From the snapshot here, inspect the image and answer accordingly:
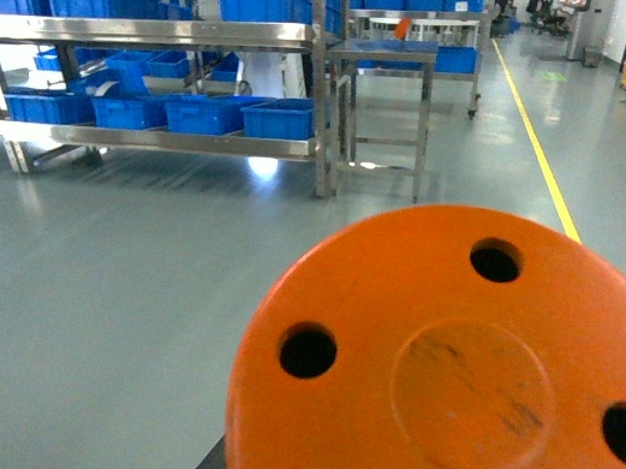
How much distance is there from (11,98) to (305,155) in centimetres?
170.8

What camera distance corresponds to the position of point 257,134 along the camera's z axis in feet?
8.429

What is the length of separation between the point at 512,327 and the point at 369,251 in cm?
2.7

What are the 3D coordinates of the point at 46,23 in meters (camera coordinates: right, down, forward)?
(-1.302, -1.031, 2.524)

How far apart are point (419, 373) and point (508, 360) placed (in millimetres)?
14

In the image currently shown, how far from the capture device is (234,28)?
7.568 feet

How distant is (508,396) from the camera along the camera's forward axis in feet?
0.223

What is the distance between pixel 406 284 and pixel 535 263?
23mm

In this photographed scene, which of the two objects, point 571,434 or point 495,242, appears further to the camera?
point 495,242

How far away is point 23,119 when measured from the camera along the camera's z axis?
2.882 meters

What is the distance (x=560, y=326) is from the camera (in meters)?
0.074

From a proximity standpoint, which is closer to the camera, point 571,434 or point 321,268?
point 571,434

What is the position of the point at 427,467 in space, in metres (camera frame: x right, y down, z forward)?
(0.016, 0.033, 0.065)

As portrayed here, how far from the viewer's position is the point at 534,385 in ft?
0.226

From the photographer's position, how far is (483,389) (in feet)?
0.226

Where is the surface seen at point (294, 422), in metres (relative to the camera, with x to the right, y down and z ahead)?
(-0.003, 0.028, 0.070)

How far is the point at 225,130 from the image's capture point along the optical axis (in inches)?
105.44

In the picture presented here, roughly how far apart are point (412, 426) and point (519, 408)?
0.62 inches

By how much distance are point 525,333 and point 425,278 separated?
18 mm

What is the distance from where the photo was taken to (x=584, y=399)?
67 millimetres
